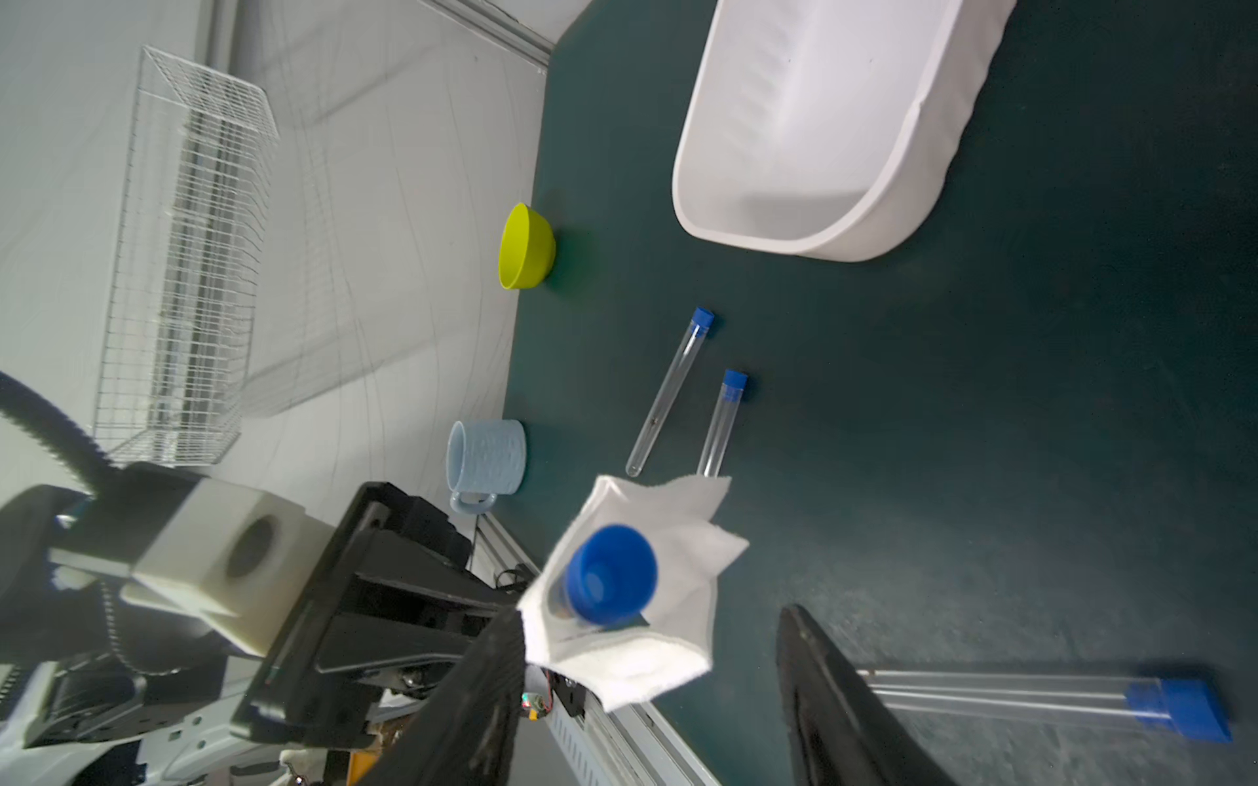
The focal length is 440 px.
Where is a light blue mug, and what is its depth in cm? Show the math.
Pixel: (487, 443)
Edge pixels: (446, 467), (524, 467)
Apparent size = 524 - 446 = 78 px
Physical size ~ 10.9 cm
Distance = focal length * physical size / apparent size = 440 * 10.9 / 78 = 61.5 cm
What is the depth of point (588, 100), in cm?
58.9
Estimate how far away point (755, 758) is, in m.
0.278
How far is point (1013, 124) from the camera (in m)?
0.207
